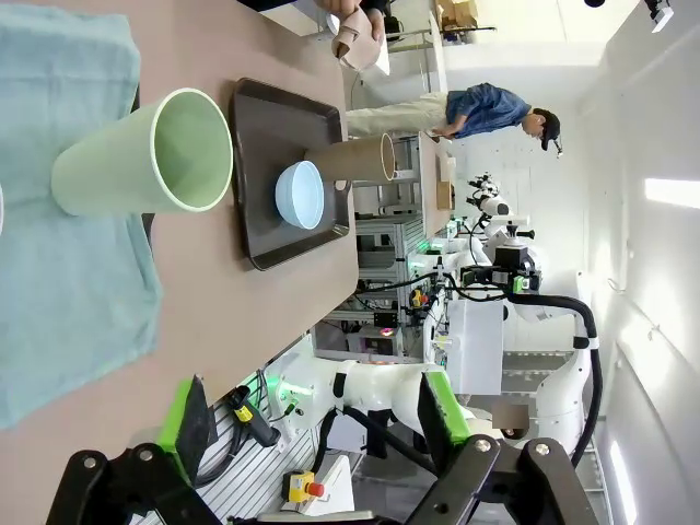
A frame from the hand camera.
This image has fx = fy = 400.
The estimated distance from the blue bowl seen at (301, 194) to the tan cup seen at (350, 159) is 12.7cm.
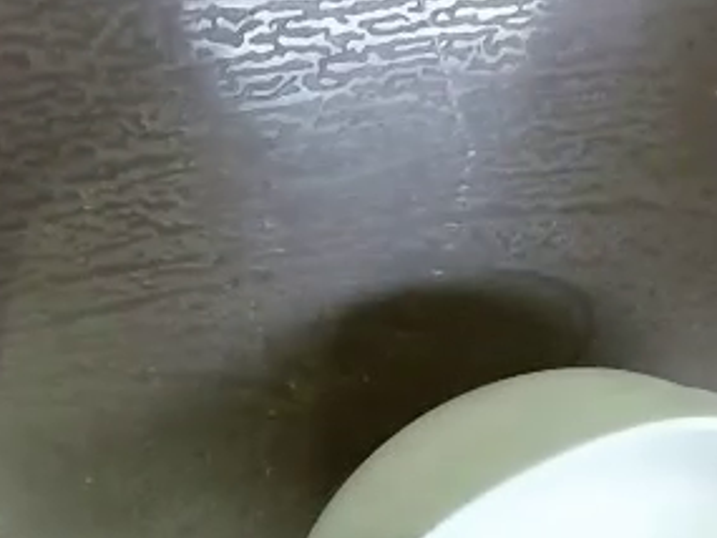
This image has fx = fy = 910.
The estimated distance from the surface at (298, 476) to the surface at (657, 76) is 10.7cm.
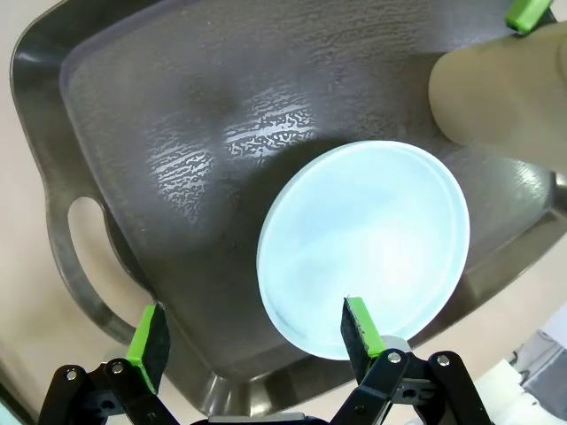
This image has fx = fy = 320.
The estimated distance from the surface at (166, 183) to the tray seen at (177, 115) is 3.8cm.
